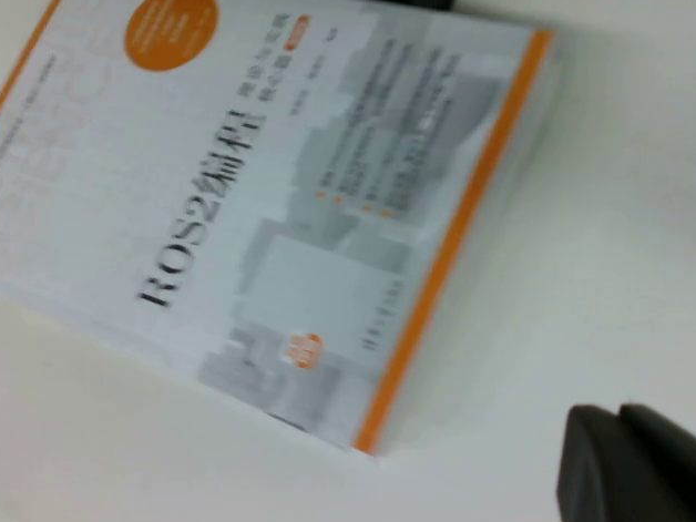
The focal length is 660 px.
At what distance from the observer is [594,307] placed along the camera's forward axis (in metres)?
0.290

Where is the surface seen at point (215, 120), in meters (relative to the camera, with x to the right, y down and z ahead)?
(-0.060, -0.064, 0.305)

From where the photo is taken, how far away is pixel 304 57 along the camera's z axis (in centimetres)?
30.3

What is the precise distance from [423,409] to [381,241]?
0.079 metres

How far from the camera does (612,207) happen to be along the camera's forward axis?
303mm

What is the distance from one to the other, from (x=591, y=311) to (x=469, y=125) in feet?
0.316

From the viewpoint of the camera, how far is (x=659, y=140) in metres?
0.308

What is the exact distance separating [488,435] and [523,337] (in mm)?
45

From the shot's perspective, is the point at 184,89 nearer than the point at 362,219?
No

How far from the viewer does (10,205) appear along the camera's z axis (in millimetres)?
321

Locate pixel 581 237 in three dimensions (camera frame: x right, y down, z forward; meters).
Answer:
(0.104, -0.010, 0.301)

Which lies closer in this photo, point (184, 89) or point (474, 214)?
point (474, 214)

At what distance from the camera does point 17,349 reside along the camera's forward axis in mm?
346

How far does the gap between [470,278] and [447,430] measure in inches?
2.71

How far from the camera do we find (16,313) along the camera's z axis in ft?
1.164

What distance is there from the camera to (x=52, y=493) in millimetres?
312

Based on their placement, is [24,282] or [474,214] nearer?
[474,214]

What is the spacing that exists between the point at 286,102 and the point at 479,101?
8.4 cm

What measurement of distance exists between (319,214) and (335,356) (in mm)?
60

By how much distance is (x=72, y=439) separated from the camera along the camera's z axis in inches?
12.63

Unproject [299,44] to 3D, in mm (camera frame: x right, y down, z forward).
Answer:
(-22, -98, 305)
